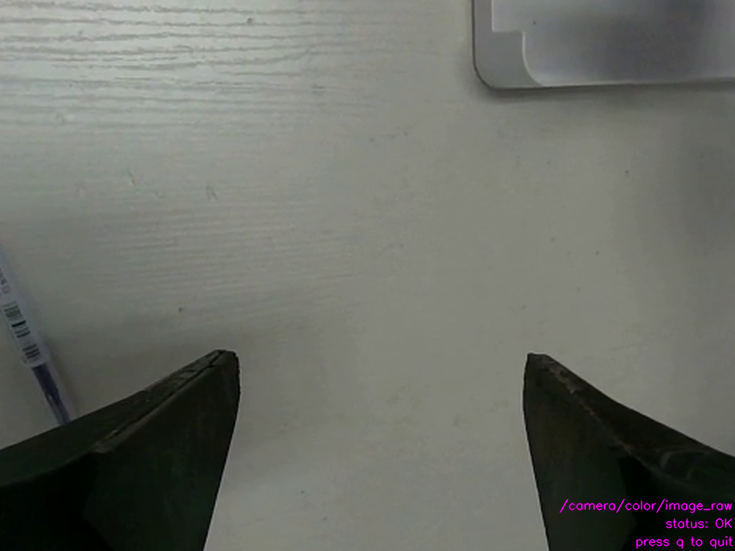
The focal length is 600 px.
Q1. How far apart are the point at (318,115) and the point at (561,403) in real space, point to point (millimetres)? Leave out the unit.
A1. 198

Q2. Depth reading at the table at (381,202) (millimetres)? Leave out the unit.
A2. 296

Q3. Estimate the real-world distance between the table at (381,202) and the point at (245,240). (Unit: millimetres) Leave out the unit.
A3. 69

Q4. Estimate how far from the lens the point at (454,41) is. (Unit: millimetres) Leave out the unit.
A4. 297

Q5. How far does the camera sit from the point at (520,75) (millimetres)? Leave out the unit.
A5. 283

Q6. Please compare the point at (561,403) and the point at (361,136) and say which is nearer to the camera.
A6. point at (561,403)

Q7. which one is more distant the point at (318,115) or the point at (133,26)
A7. point at (318,115)

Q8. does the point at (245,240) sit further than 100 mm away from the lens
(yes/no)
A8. yes

